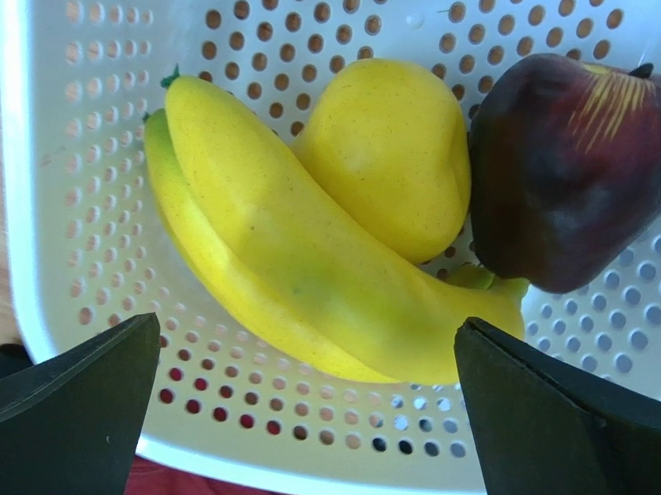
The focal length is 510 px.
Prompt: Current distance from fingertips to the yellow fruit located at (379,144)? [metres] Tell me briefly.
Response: Looks like 0.06 metres.

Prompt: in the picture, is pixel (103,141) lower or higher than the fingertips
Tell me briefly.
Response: In the picture, pixel (103,141) appears higher than the fingertips.

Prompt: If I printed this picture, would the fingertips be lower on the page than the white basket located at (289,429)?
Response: No.

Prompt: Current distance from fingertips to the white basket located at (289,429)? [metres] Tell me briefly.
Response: Looks like 0.09 metres.

